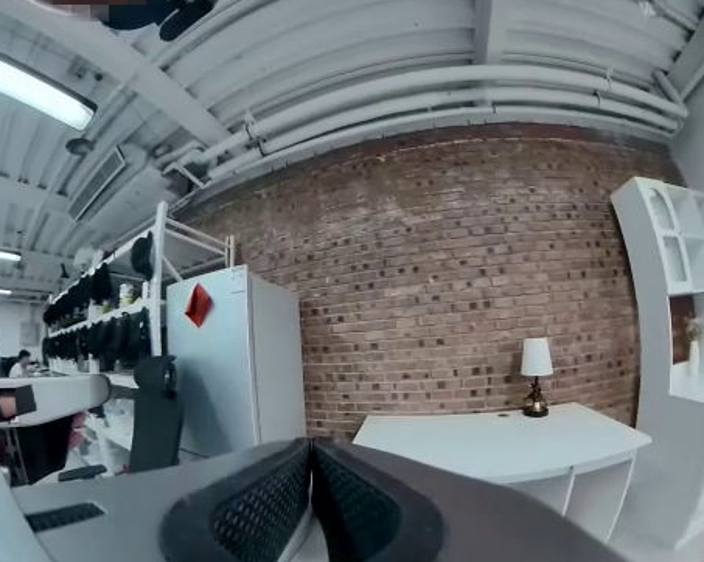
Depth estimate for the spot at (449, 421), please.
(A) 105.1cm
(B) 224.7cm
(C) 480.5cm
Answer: (A) 105.1cm
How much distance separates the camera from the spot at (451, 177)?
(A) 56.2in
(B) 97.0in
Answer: (A) 56.2in
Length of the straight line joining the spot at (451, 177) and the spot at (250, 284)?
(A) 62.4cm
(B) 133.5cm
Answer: (B) 133.5cm
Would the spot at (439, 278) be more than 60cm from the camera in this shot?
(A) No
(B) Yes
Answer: (B) Yes
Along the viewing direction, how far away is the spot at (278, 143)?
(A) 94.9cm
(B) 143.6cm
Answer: (B) 143.6cm
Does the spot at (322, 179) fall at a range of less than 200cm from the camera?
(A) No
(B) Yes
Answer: (B) Yes
